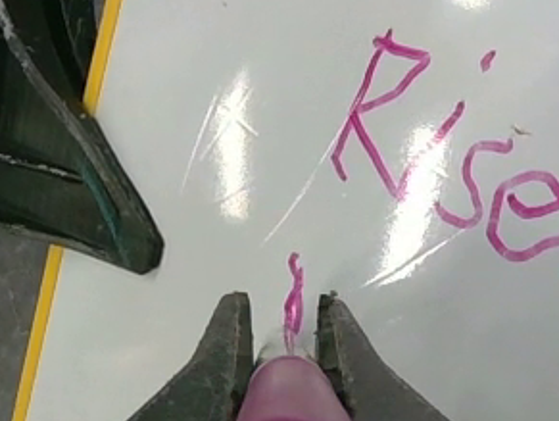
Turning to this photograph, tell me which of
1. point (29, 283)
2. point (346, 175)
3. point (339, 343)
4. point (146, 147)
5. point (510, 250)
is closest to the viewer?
point (339, 343)

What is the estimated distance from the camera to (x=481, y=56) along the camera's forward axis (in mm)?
183

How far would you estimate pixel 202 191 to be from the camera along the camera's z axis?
22.9 centimetres

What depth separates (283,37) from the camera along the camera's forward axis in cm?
21.0

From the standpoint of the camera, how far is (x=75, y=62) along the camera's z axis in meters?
0.260

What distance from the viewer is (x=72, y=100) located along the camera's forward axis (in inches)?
9.61

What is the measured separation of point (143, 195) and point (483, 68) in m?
0.113

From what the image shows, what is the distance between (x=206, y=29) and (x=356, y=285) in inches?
3.38

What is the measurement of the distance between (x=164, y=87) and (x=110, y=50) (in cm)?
2.3

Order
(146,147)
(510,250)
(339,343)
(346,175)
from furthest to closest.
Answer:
(146,147) → (346,175) → (510,250) → (339,343)

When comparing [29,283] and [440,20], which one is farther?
[29,283]

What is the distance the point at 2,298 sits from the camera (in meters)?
0.398

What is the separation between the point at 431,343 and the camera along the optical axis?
196mm

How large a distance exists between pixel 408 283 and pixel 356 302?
0.055 feet

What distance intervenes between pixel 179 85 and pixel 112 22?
31 millimetres

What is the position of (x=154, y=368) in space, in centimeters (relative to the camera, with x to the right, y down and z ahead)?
(-4.1, 5.2, 24.8)

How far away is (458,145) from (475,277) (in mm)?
34

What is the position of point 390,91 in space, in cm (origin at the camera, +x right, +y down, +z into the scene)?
(2.9, -3.1, 19.6)

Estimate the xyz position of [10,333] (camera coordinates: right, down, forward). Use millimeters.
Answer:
(-137, 63, 386)

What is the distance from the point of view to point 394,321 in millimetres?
201

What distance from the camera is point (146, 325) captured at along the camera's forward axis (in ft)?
0.810

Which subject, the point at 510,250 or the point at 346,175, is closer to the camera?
the point at 510,250
